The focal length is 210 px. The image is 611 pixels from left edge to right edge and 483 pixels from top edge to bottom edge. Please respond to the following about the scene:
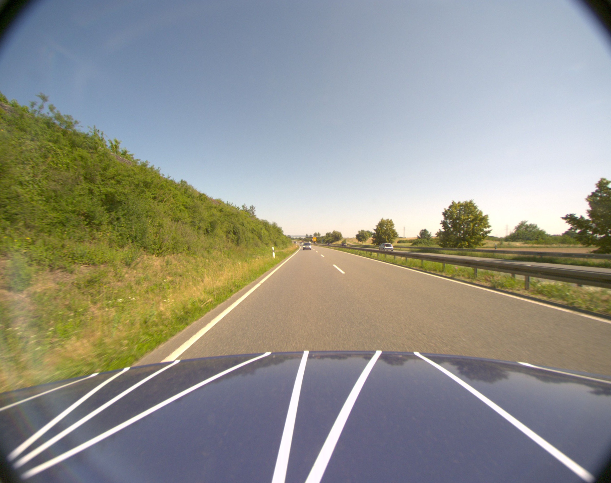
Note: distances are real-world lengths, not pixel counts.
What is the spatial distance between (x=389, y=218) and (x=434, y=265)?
5034 cm

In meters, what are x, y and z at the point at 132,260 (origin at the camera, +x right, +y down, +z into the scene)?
(-6.17, 0.59, 7.60)

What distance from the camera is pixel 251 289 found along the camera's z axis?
784 cm

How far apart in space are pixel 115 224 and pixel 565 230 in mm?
28909

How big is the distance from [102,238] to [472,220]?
3636cm

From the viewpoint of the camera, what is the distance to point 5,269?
436 cm

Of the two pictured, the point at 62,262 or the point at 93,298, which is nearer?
the point at 93,298

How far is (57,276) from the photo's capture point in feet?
18.7

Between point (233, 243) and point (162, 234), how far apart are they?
366 inches

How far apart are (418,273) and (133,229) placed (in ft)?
42.1

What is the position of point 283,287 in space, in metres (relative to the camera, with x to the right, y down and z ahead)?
(-0.85, 1.65, 8.05)

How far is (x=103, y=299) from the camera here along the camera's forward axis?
571 cm

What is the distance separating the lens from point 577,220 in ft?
50.9

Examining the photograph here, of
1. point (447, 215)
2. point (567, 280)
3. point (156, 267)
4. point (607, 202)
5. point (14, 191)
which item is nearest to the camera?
point (567, 280)

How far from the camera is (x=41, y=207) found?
6.36m

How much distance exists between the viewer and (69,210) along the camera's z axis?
6855 millimetres

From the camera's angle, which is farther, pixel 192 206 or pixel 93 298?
pixel 192 206

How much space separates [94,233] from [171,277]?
9.77 feet

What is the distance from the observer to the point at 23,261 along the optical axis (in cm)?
521

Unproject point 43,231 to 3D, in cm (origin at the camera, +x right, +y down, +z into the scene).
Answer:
(-729, -34, 593)

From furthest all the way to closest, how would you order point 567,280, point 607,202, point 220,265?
point 607,202, point 220,265, point 567,280

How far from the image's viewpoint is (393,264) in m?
14.1

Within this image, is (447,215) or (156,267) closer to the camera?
(156,267)
